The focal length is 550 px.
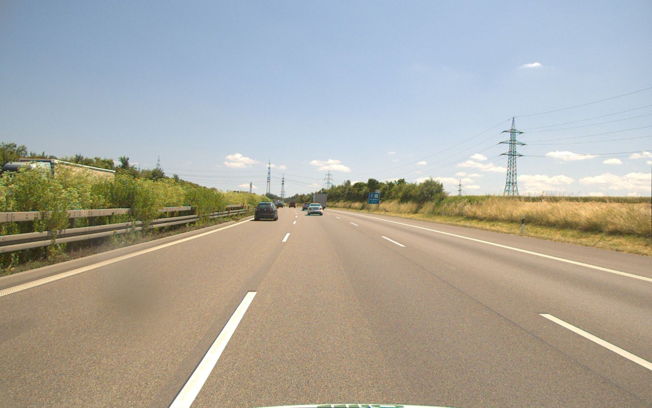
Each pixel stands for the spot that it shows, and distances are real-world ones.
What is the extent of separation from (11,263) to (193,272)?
3.51 metres

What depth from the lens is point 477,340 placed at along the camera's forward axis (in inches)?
240

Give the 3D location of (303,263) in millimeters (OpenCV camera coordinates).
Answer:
(-678, 1481, 13543)

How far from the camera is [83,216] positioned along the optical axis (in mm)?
14449

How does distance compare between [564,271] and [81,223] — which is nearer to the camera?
[564,271]

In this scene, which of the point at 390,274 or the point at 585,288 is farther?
the point at 390,274

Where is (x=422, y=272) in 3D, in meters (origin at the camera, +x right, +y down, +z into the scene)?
(2.01, 1.51, 12.09)

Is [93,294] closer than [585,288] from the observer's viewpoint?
Yes

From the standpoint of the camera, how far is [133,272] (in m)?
11.5

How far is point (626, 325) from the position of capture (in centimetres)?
702

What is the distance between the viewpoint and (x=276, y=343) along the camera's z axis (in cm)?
588

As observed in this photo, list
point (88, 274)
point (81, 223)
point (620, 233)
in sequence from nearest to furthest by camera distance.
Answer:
point (88, 274) → point (81, 223) → point (620, 233)

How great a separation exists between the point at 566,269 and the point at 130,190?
44.3 feet

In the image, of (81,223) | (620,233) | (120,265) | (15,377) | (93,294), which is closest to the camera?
(15,377)

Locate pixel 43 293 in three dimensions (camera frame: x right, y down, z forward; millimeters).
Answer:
(-4626, 1419, 8823)

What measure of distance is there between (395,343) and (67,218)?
970 centimetres

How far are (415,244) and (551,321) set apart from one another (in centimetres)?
1288

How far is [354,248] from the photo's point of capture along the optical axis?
1802cm

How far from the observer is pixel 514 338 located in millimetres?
6247

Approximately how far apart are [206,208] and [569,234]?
1921 cm

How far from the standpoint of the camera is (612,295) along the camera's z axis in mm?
9294

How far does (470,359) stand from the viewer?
5.31 meters

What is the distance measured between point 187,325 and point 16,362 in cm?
194
